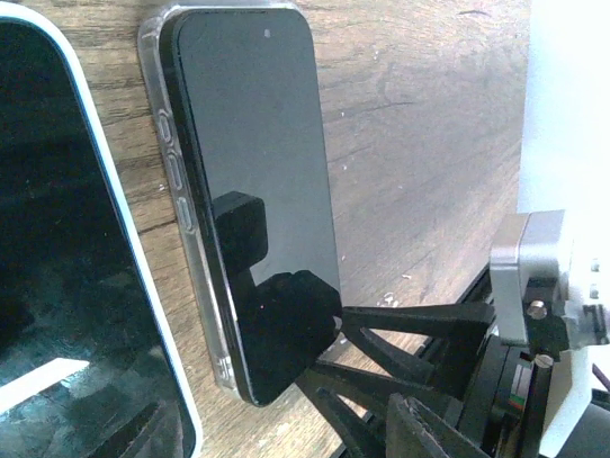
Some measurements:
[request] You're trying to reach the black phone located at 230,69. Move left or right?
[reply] left
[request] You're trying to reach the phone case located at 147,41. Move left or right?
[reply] left
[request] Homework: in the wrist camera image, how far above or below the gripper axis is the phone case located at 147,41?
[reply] up: 7.7 cm
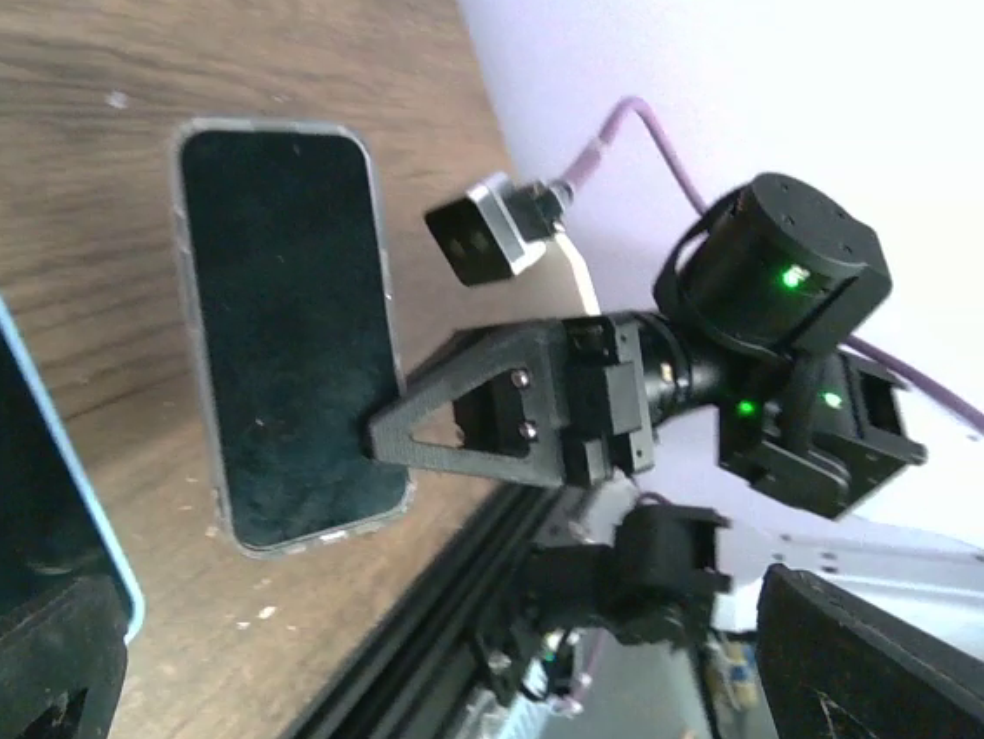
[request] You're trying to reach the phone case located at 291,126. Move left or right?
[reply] left
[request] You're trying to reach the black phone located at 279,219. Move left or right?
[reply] left
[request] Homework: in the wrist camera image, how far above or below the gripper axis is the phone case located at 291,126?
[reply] up: 4.8 cm
